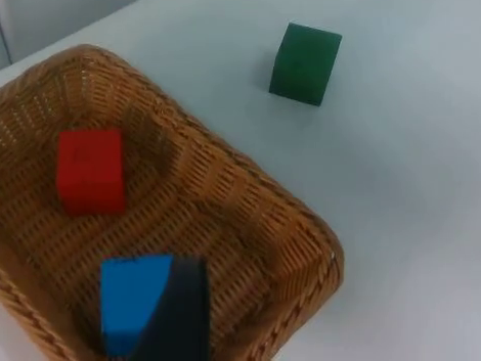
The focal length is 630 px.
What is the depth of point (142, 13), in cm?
65.4
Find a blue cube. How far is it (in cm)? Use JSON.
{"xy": [127, 301], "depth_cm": 40.4}
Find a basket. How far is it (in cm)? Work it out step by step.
Pixel: (246, 161)
Endpoints: (22, 325), (209, 130)
Size in the image = √((209 − 22)² + (325 − 130)²) = 270 px
Actual size ≈ 19.5 cm
Depth = focal length × actual size ÷ size in the image = 630 × 19.5 ÷ 270 = 45.5 cm
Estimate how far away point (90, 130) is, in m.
0.49
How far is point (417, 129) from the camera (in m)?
0.57
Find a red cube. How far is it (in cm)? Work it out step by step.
Pixel: (89, 169)
Endpoints: (88, 130), (91, 214)
Size in the image = √((91 − 88)² + (214 − 130)²) = 84 px
Actual size ≈ 6.7 cm
Depth = focal length × actual size ÷ size in the image = 630 × 6.7 ÷ 84 = 50.2 cm
